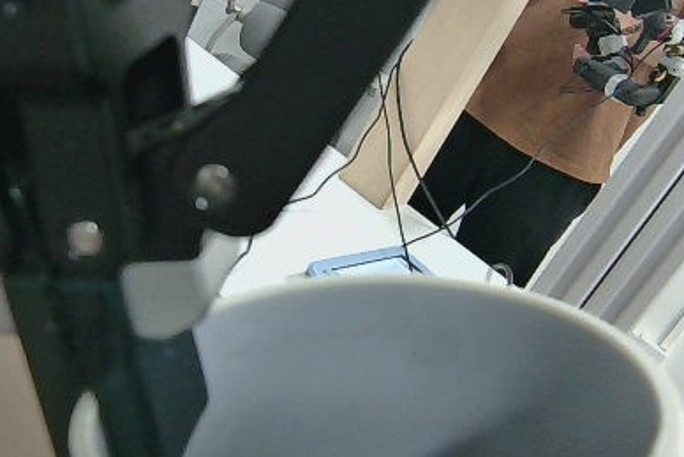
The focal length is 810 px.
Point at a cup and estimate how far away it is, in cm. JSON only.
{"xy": [422, 440], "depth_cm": 16.4}
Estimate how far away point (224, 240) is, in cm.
11.8
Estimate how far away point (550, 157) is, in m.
1.499
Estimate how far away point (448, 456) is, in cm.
16.2
